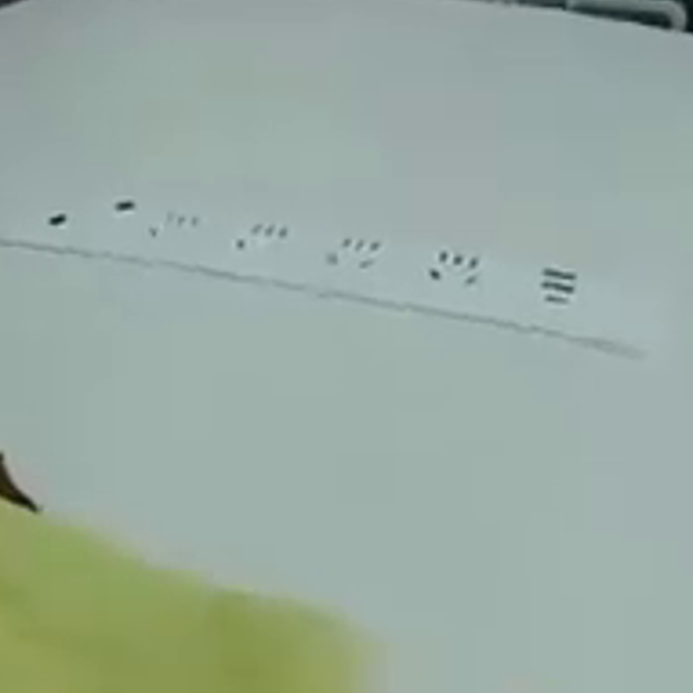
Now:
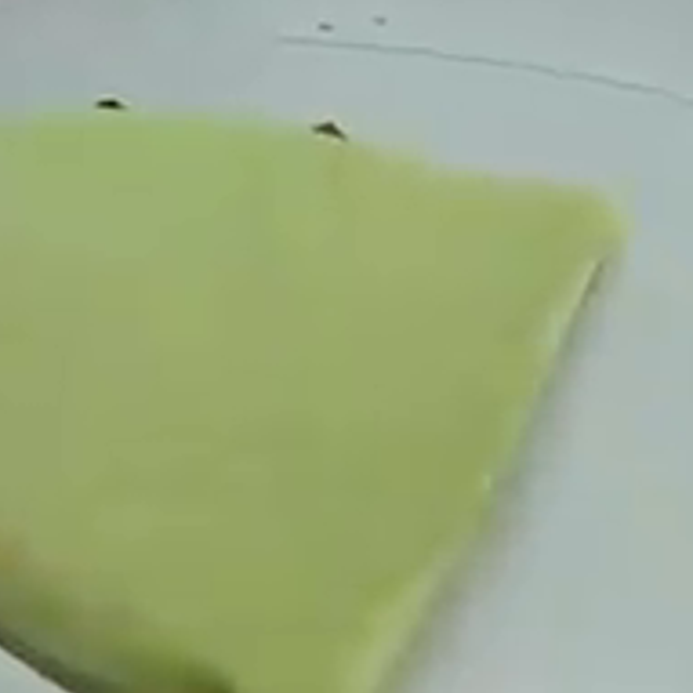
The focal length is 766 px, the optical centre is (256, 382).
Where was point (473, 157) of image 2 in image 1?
[182, 511]
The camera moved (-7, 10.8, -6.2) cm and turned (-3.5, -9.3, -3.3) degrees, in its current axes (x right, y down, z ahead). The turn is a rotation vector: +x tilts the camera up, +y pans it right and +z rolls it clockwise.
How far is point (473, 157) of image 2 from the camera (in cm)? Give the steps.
In image 1: (182, 511)
Lens distortion: too large to triangulate
Estimated depth ≈ 27.5 cm
